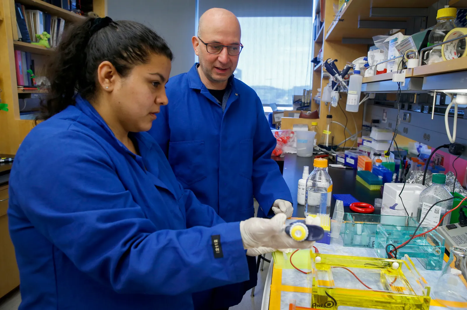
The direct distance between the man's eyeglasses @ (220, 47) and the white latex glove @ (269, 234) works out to 0.8 meters.
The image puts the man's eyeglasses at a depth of 1.3 meters.
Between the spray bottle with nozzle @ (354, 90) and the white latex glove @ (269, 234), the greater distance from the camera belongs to the spray bottle with nozzle.
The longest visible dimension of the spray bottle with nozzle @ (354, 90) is 0.2 meters.
